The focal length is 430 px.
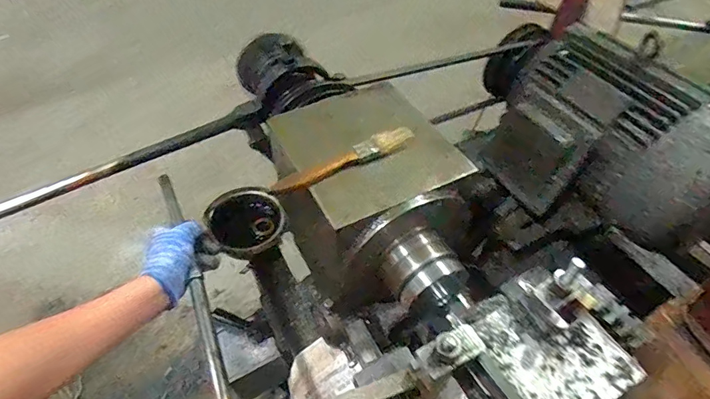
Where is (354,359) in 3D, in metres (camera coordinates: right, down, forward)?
(-0.001, 0.183, 0.493)

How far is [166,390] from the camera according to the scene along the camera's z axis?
1.267 metres

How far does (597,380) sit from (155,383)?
50.26 inches

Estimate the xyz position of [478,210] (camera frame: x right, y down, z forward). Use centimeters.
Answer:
(19.1, 1.7, 66.9)

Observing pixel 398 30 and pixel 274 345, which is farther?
pixel 398 30

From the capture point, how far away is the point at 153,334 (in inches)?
53.58

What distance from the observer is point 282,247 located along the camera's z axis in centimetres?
71.9

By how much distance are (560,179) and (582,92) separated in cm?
12.2

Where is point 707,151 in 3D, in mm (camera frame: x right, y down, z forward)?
(385, -52, 471)

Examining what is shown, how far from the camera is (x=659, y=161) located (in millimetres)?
494

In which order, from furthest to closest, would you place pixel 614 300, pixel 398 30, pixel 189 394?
pixel 189 394, pixel 398 30, pixel 614 300

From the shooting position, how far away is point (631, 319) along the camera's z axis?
438 millimetres

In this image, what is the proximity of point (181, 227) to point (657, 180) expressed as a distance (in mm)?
569

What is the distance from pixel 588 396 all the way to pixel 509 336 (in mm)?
77

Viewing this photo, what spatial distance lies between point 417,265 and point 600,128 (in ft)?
1.026

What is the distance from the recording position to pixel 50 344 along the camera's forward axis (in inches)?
15.54

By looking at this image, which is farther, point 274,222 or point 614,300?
point 274,222

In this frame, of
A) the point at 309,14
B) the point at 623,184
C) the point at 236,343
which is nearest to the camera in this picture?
the point at 623,184

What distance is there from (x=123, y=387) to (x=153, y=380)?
86mm

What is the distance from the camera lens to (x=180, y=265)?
50.7cm

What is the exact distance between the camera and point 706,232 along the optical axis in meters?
0.473

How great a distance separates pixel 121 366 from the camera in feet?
4.308

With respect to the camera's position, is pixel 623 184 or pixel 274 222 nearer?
pixel 623 184
